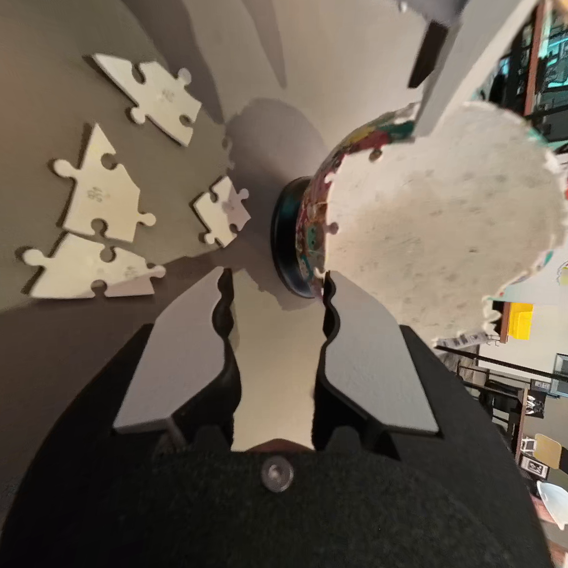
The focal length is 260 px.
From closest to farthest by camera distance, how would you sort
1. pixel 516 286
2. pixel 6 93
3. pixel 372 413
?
1. pixel 372 413
2. pixel 6 93
3. pixel 516 286

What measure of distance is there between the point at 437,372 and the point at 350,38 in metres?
0.266

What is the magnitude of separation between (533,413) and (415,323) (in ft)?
15.974

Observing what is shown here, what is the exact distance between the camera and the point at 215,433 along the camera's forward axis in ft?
0.186

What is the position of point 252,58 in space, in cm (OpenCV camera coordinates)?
(-1.8, -12.6, 15.2)

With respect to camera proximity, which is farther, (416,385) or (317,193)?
(317,193)

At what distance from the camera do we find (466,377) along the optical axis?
182.31 inches

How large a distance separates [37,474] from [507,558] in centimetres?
8.6

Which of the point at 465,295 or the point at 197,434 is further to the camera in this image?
the point at 465,295

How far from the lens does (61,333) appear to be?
9.6cm

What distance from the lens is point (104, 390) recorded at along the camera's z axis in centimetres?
6.6

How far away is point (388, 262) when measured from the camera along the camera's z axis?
0.132 metres

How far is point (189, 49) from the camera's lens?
0.412 ft

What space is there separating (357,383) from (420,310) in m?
0.093

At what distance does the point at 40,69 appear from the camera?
0.293ft

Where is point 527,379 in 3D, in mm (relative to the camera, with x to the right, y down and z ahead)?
(3685, 1468, 3956)

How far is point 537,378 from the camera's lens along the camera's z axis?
12.735ft

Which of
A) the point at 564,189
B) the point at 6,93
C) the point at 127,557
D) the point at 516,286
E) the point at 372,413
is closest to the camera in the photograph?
the point at 127,557

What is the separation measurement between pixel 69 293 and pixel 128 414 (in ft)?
0.202

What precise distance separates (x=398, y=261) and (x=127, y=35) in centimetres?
15.0

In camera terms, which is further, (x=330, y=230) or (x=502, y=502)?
(x=330, y=230)

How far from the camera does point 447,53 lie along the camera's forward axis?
0.255 feet

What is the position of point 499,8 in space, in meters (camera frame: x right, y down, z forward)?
(0.053, -0.067, 0.068)
